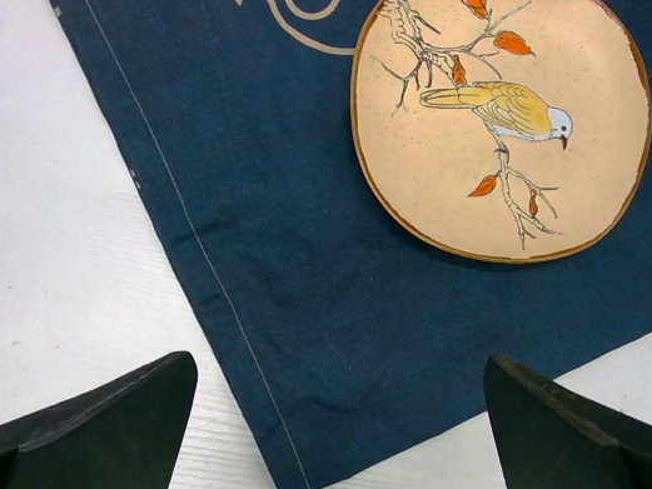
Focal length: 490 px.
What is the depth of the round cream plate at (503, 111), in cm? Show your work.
Physical span ≈ 19.3 cm
Edges: (353, 131), (650, 131)
Span in the image = 650 − 353 = 297 px
Depth = focal length × physical span ÷ span in the image = 490 × 19.3 ÷ 297 = 31.8 cm
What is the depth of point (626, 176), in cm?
31.4
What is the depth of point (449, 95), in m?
0.314
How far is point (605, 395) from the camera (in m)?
0.329
